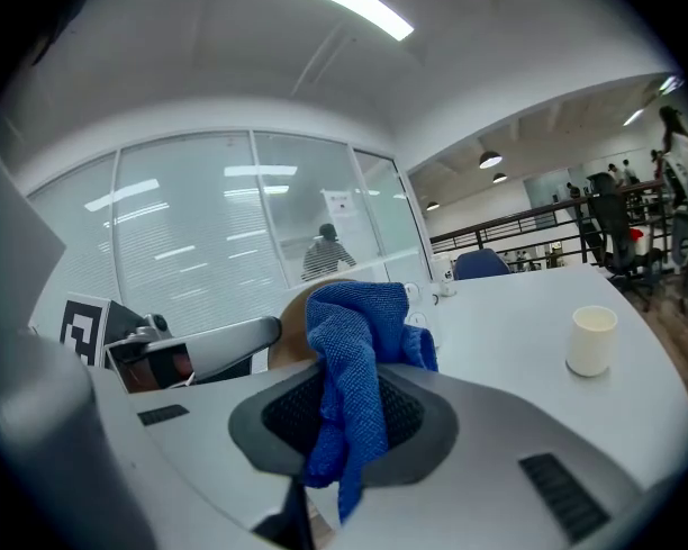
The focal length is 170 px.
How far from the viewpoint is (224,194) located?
37.33 inches

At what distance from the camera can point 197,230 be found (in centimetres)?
84.4

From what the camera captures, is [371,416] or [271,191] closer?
[371,416]

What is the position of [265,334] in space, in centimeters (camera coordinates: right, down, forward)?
(-6.0, 4.6, 12.1)

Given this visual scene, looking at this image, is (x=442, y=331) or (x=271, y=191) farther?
(x=271, y=191)

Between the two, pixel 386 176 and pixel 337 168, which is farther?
pixel 386 176

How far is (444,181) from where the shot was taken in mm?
3316

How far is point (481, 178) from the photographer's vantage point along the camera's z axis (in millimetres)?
2852

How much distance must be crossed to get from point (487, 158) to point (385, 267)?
363.1 cm

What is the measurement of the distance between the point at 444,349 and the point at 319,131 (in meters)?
2.035

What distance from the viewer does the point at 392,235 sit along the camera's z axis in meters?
1.909

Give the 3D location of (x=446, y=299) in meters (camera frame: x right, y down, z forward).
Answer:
(0.436, 0.106, 0.654)

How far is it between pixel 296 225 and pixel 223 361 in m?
1.247

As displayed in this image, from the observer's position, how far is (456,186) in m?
3.221

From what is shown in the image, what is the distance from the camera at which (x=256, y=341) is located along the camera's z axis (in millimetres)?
115

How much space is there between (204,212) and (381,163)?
211.5 centimetres

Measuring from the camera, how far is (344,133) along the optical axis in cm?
161.8

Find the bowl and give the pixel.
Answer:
(291, 314)

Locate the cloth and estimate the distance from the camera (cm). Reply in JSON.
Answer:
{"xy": [355, 362], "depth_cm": 7.9}
